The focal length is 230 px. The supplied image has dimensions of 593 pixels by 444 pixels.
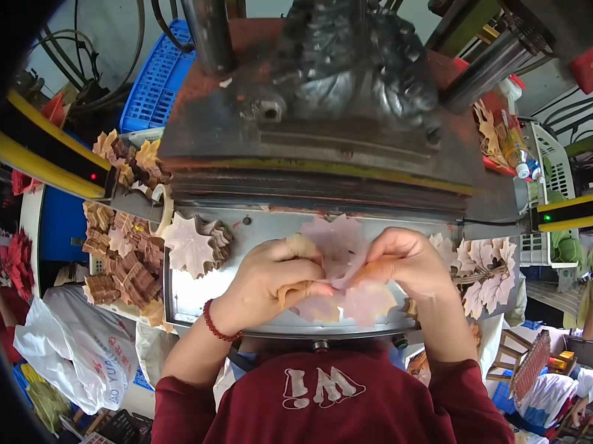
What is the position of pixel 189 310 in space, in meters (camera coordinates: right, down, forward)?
(-0.181, 0.141, 0.325)

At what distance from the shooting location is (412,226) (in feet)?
1.22

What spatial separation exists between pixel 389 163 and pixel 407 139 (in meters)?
0.05

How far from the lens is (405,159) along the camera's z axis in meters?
0.26

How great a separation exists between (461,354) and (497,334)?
23.68 inches

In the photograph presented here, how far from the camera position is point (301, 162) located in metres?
0.27

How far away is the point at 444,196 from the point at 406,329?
0.25m

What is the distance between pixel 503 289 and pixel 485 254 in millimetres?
112

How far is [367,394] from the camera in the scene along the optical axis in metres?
0.18

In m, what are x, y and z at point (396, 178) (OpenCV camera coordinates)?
(0.131, -0.059, 0.277)

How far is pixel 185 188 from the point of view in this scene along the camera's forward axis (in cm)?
30.9

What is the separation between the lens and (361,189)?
302 mm

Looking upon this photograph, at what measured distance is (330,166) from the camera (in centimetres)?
26.8

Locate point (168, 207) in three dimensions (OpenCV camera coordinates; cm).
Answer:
(-19.7, -2.3, 30.8)

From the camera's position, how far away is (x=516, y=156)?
11.26 inches

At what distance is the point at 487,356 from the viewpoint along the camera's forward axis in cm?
51.2

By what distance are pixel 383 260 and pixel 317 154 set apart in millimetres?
140
